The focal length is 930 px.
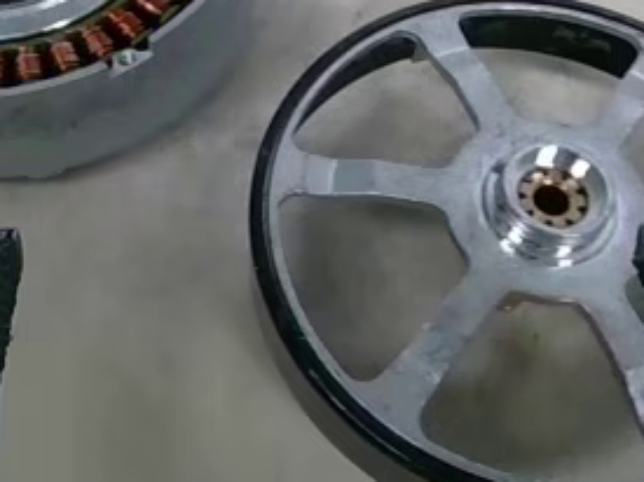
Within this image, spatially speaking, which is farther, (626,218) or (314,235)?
(314,235)

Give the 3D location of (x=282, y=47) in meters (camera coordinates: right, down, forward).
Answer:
(-0.008, -0.039, 0.184)

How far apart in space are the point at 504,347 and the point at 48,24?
3.74 inches

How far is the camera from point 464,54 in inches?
6.01

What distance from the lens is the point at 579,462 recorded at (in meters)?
0.153

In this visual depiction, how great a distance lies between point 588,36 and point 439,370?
0.068 m

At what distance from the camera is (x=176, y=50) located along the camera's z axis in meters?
0.153

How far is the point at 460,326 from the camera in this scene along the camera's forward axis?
0.133 m

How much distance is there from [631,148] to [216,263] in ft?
0.259

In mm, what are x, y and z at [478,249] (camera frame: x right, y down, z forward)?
(22, 1, 137)

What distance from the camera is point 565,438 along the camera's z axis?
0.154 m

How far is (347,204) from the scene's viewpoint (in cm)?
16.6

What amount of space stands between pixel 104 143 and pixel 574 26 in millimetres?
84

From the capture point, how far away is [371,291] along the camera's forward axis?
0.160 m

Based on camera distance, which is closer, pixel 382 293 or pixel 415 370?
pixel 415 370

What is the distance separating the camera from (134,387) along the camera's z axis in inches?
5.93
